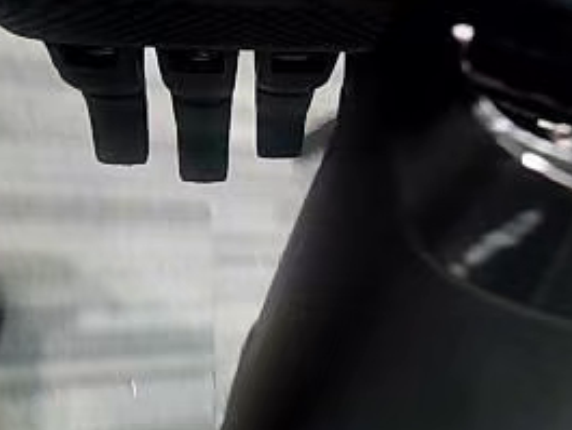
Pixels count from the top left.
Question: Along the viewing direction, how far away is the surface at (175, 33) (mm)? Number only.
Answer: 79

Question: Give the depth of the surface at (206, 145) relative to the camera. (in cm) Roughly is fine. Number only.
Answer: 15

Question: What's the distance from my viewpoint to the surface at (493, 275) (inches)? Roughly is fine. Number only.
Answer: 2

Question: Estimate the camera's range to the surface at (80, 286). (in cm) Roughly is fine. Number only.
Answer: 57

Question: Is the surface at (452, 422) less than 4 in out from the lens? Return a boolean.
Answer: true

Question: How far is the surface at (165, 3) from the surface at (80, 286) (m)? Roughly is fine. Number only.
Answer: 0.54

